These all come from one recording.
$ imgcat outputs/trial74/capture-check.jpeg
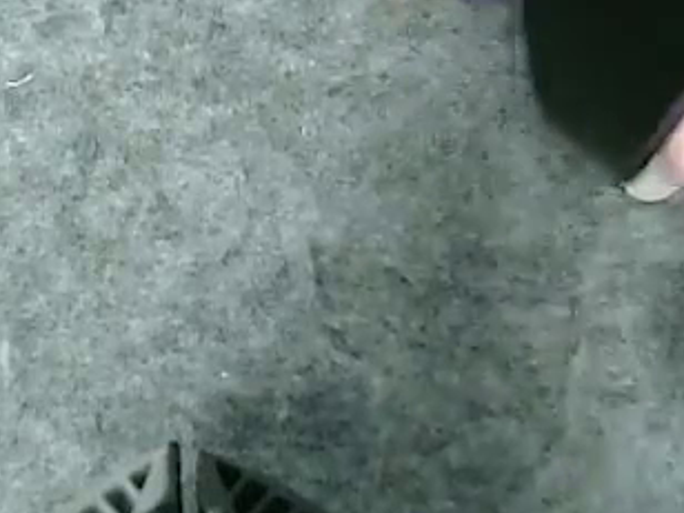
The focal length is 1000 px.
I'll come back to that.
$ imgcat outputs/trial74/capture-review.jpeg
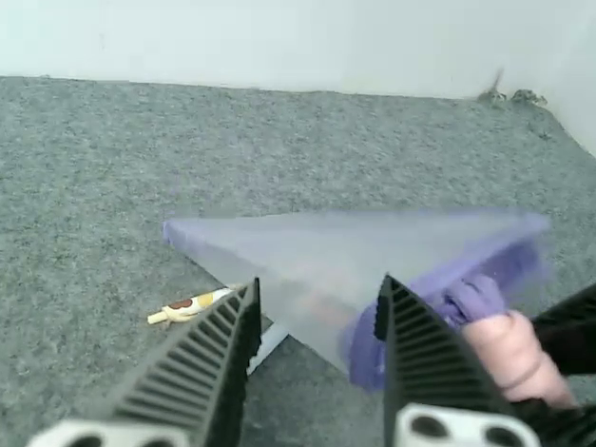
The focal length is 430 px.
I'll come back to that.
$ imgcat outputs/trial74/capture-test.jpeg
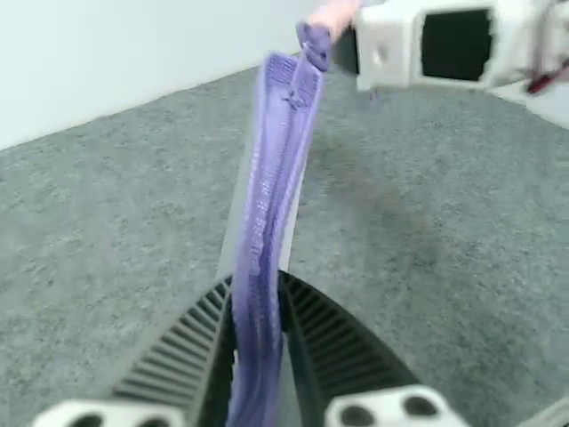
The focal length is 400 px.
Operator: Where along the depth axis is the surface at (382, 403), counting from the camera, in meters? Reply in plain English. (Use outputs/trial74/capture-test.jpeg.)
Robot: The camera is 0.076 meters from the surface at (382, 403).
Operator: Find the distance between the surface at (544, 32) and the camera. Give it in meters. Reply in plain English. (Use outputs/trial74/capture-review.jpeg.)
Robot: The surface at (544, 32) sits about 0.596 meters away.
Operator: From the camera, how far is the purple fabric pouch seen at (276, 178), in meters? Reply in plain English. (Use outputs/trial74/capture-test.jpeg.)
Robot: About 0.123 meters from the camera.
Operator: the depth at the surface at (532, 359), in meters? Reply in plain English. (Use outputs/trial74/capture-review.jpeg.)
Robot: I'd say 0.101 meters.
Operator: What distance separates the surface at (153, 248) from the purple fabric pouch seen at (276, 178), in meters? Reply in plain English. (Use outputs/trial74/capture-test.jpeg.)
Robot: approx 0.256 meters
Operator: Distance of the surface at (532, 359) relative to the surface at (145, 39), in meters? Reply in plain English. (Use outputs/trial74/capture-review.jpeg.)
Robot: 0.427 meters
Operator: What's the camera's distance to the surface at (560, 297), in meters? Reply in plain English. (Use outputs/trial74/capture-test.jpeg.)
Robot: It's about 0.345 meters away.
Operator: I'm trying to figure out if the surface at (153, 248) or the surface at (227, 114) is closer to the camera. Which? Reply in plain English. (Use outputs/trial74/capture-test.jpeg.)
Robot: Pretty sure it's the surface at (153, 248).
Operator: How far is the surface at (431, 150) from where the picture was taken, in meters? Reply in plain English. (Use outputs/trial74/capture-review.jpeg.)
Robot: Depth: 0.506 meters.
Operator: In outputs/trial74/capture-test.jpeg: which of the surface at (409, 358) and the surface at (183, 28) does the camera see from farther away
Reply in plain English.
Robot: The surface at (183, 28) is more distant.
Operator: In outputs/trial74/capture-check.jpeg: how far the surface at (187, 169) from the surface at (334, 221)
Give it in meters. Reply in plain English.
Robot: Best guess: 0.027 meters.
